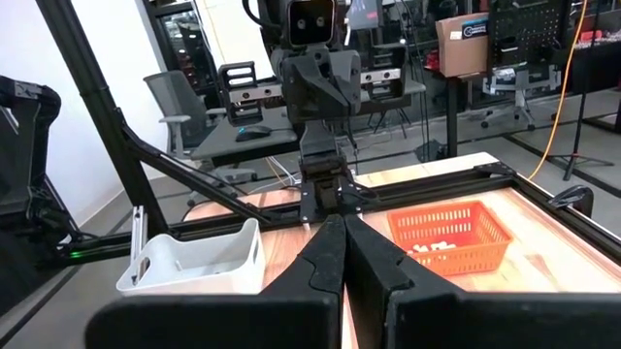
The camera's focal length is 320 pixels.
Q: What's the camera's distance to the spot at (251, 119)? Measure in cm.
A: 31.3 centimetres
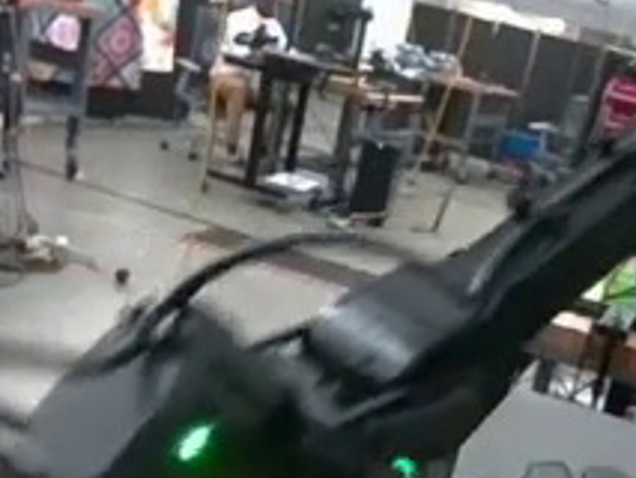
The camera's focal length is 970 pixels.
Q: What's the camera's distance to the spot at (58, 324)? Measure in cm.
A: 380.3 centimetres
